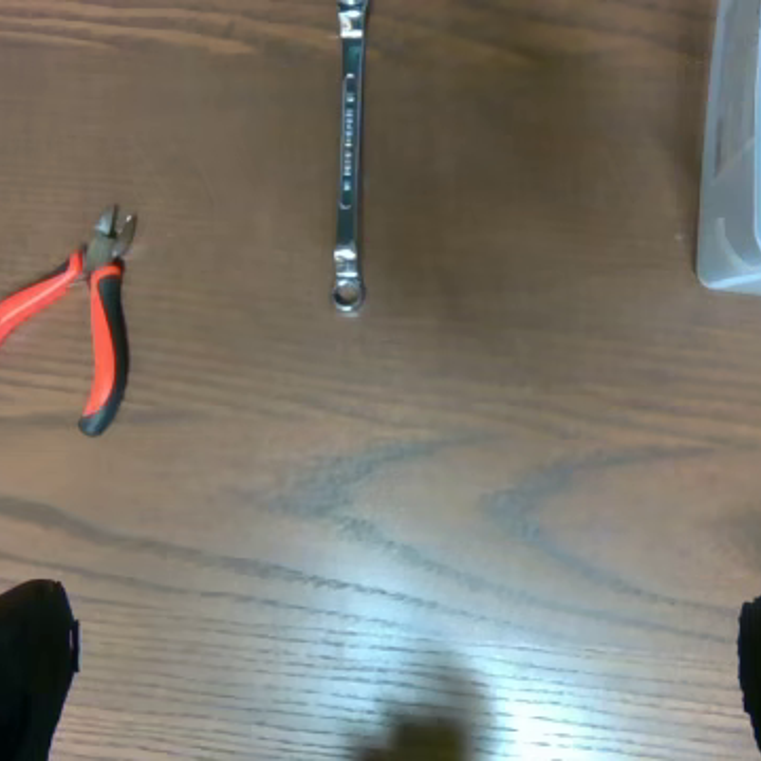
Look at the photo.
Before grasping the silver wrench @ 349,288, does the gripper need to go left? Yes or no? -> Yes.
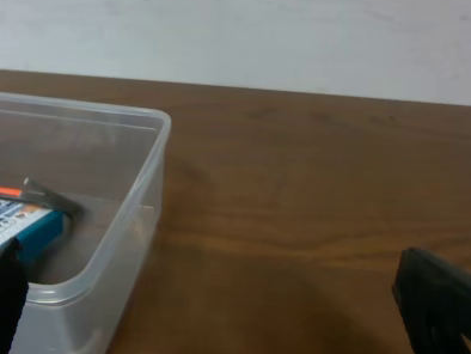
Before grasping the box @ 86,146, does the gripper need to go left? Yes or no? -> Yes.
